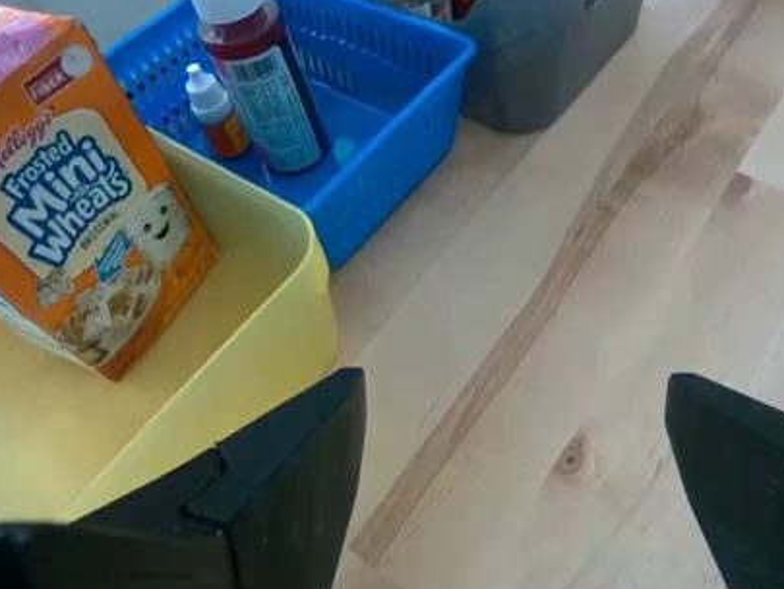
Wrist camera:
Seen from the wrist camera, if the arm fetches the red-capped bottle seen at (242,31) and brings it back to the gripper's starting point, is the trip back a move to the left?
Answer: No.
If the photo were mistakenly rotated 180 degrees and then flipped top-to-bottom, which side of centre would the red-capped bottle seen at (242,31) be on, left or right?
Answer: Right.
Should a person facing the camera turn left to look at the orange cereal box seen at (4,175)?
Answer: No.
